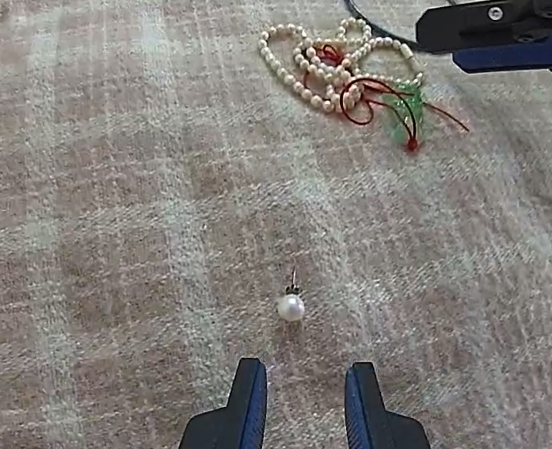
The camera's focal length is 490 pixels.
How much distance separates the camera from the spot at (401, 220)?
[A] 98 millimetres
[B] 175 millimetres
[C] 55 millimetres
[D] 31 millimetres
[B]
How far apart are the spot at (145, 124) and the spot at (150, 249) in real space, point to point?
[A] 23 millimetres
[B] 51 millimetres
[B]
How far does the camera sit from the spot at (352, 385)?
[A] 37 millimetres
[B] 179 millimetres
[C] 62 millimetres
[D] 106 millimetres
[D]
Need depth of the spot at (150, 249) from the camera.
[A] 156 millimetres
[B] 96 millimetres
[A]
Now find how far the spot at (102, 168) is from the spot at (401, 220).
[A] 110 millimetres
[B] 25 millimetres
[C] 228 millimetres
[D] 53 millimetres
[A]
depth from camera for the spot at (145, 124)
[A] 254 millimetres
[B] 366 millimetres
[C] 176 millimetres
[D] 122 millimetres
[C]
